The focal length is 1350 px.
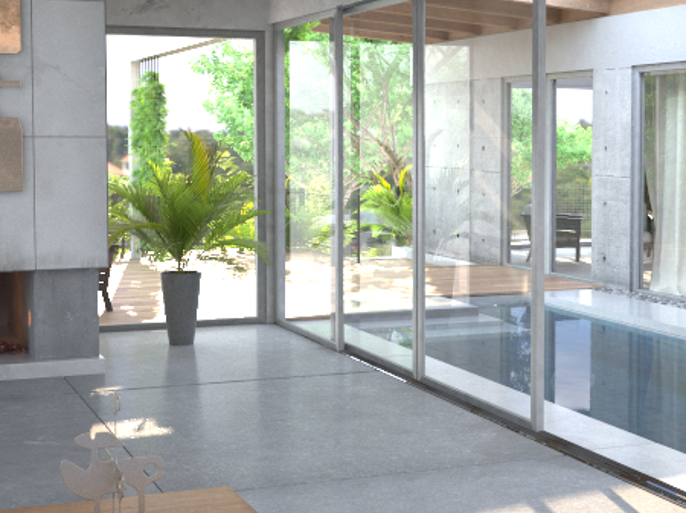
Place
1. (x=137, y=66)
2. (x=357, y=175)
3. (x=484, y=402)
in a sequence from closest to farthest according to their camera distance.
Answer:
(x=484, y=402) < (x=357, y=175) < (x=137, y=66)

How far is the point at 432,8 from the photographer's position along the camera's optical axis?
29.8 feet

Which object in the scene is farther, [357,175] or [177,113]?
[177,113]

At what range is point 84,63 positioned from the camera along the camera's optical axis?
9.79 metres

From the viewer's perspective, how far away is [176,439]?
7.83 metres

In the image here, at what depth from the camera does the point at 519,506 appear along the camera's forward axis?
20.6 feet

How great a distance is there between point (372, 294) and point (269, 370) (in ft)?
3.25

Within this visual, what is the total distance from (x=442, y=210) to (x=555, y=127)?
761 cm

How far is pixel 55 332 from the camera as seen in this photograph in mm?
10018

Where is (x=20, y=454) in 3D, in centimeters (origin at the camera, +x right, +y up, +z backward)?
(-173, -106, -753)

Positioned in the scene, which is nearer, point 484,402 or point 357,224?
point 484,402

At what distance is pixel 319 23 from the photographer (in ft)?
36.4

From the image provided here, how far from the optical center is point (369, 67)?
10.3 m

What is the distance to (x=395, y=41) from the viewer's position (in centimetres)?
973

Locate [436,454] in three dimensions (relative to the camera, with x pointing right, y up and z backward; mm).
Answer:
(510, -1072, -7339)

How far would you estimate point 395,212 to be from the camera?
9.85m

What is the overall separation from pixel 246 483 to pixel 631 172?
28.7 feet

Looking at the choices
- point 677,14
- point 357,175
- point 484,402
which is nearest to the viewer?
point 484,402

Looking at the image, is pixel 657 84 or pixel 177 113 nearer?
pixel 177 113

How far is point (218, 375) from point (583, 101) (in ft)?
24.0

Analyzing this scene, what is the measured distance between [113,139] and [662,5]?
5.92 m

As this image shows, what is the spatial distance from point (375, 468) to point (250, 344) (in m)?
4.35

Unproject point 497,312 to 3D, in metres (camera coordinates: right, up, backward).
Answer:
(0.95, -0.35, -8.26)
